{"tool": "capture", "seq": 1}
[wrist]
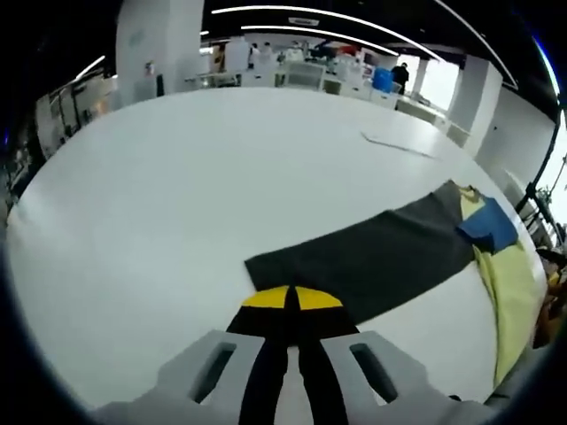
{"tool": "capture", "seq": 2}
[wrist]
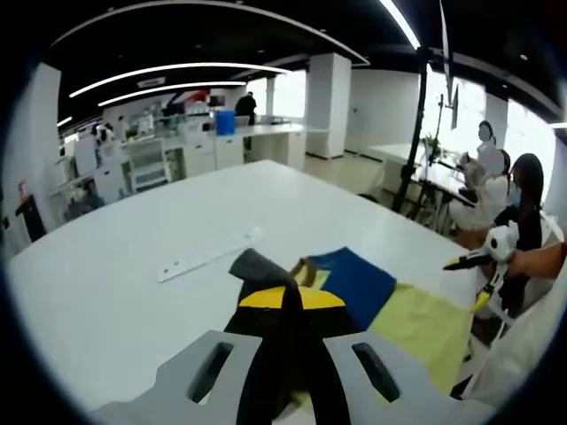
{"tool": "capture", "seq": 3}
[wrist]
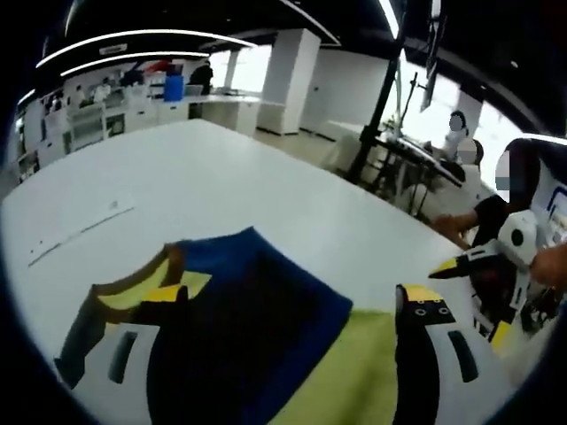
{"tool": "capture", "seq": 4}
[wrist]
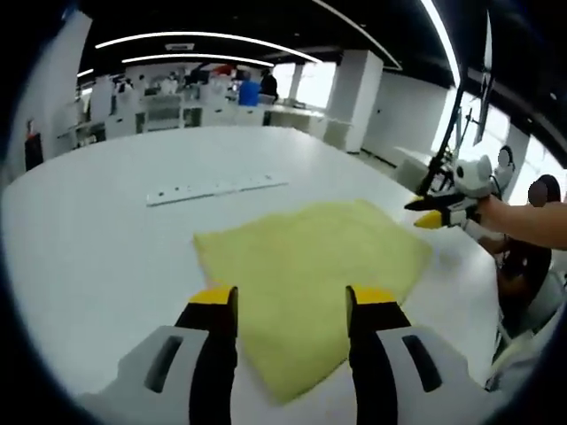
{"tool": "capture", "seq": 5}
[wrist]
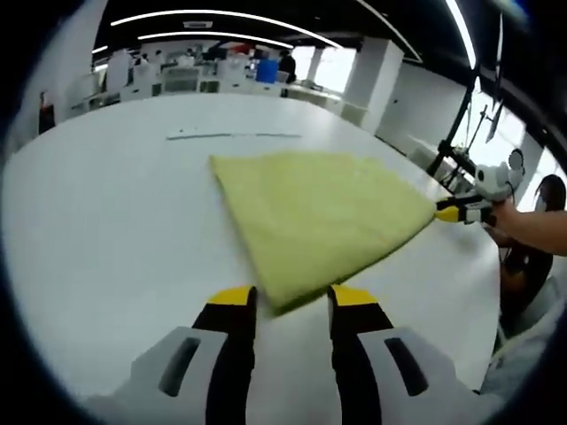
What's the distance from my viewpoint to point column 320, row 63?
That's 446.3cm.
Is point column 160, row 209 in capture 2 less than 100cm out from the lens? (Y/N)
Y
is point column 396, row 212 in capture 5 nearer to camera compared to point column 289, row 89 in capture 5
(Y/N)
Y
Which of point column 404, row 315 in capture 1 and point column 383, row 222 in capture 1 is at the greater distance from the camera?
Point column 383, row 222 in capture 1 is deeper.
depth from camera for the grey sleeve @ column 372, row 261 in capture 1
17.8cm, roughly.
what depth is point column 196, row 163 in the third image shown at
I'd estimate 37.8cm.
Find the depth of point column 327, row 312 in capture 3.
Estimated at 16.0cm.
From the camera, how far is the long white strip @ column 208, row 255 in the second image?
40.2cm.
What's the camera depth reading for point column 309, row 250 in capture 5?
Its depth is about 15.5cm.
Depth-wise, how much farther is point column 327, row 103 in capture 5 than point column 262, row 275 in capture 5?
That's about 240.0cm.
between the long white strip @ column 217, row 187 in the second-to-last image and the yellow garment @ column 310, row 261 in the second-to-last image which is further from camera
I think the long white strip.
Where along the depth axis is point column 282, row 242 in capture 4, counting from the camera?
Roughly 24.9cm from the viewpoint.
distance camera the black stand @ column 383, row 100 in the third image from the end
The black stand @ column 383, row 100 in the third image from the end sits about 49.0cm away.
